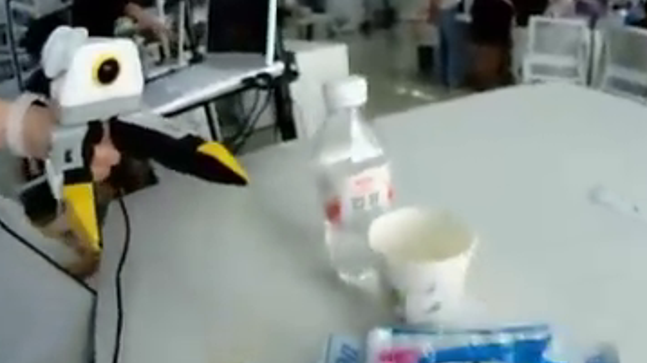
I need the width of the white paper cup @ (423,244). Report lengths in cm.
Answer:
It's about 5.8 cm across.
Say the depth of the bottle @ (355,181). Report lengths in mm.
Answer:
The camera is 282 mm from the bottle @ (355,181).
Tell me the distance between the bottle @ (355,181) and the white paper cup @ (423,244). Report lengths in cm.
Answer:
Roughly 7.1 cm.
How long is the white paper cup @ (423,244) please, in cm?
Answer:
It's 8.6 cm long.
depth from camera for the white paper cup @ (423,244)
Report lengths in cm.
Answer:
About 29.1 cm.
